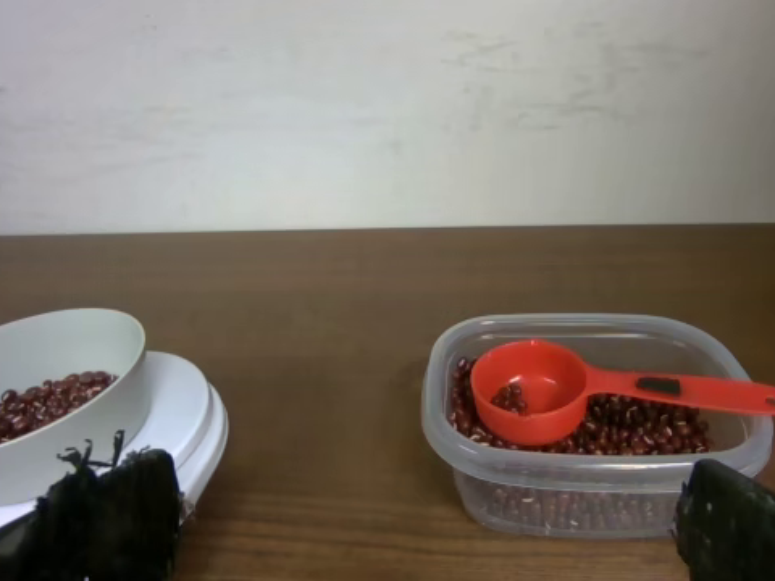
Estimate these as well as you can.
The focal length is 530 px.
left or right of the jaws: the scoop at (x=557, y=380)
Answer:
Right, judging by the image.
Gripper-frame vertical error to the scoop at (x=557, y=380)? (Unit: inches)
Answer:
In the gripper's own frame, the vertical correction needed to align with the scoop at (x=557, y=380) is 3.7 inches down.
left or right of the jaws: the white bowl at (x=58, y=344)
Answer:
Left, judging by the image.
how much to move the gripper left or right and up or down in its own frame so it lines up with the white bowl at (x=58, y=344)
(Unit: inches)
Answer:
It's 9.3 inches to the left and 3.7 inches down.
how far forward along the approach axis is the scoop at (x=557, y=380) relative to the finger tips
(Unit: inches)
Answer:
6.7 inches.
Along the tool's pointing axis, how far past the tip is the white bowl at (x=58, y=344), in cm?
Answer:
Approx. 20.7 centimetres.
